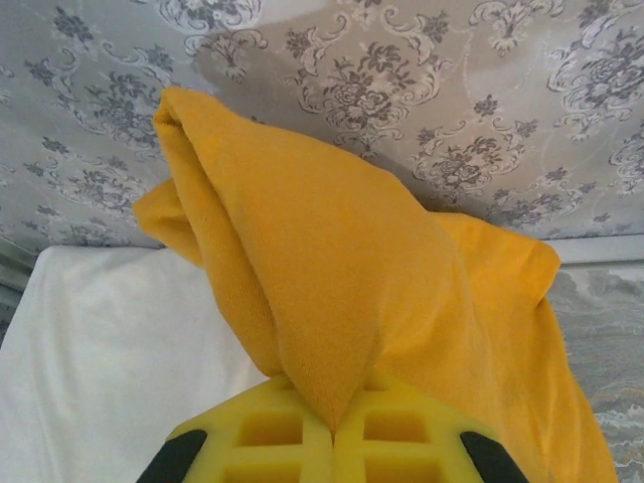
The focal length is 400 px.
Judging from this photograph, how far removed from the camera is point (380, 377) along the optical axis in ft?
0.27

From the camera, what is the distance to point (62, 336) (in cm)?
29.0

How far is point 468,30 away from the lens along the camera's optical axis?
156 mm

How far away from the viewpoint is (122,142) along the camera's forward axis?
0.703ft

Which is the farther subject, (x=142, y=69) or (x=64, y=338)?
(x=64, y=338)

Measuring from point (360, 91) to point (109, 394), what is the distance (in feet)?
0.84

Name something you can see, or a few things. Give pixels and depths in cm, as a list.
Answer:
- white t-shirt [121,342]: 28.2 cm
- mustard t-shirt [352,282]: 8.9 cm

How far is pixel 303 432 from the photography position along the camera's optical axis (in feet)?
0.21

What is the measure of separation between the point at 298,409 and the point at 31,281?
0.34 meters

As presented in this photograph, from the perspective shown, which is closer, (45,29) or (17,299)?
(45,29)

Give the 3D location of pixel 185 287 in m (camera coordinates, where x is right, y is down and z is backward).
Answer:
(-0.104, 0.033, -0.289)

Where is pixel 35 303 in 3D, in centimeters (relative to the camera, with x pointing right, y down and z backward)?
(-22.6, 4.8, -30.3)

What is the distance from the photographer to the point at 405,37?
0.16m

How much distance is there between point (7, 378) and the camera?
11.12 inches

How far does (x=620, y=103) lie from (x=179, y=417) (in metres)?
0.30

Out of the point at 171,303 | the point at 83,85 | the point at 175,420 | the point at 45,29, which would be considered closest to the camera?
the point at 45,29

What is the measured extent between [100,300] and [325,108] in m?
0.23

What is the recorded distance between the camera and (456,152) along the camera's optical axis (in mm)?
224
